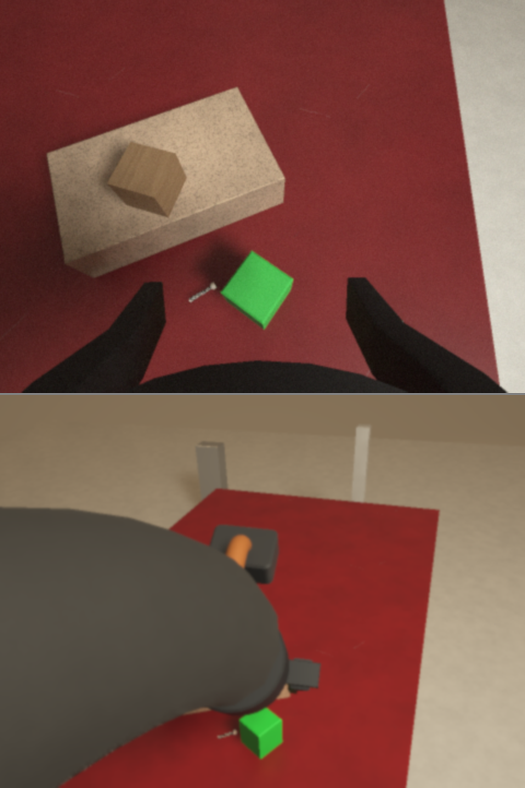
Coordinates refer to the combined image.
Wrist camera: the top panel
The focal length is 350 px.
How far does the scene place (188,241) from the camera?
26.5 centimetres

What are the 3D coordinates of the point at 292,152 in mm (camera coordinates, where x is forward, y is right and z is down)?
(299, 26, -38)

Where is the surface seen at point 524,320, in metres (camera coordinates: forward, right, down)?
(1.080, 0.791, 0.376)

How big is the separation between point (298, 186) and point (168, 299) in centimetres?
13.3

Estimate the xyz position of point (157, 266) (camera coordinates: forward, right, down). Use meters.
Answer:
(0.258, -0.080, 0.052)

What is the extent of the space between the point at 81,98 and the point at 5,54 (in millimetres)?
119

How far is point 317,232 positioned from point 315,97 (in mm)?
133

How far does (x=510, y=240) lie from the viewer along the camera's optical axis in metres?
1.189

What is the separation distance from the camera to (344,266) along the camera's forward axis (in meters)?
0.255

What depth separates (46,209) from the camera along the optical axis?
280 mm

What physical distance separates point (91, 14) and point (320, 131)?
296 mm

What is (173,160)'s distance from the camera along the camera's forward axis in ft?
0.699

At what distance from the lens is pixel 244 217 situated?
0.272 metres

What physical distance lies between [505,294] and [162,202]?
4.122 ft

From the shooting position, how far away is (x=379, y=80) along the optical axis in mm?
332

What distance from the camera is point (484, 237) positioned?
3.923 ft

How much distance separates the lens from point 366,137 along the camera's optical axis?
0.995ft
